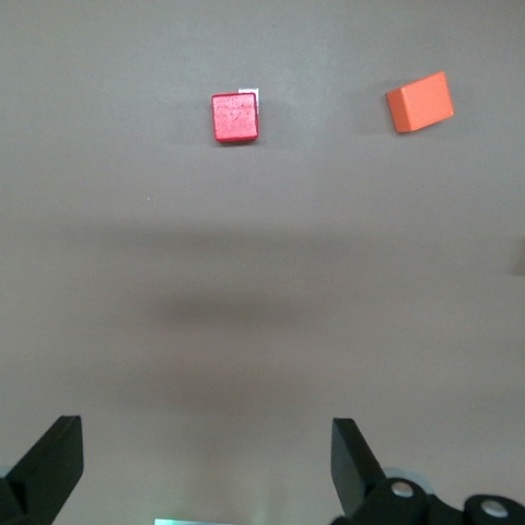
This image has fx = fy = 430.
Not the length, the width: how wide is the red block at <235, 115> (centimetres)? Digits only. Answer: 4.9
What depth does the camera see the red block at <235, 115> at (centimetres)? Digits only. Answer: 47.4
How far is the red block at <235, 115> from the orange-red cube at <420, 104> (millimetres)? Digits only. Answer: 208
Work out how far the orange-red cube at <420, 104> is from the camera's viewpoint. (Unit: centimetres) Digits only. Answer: 47.2
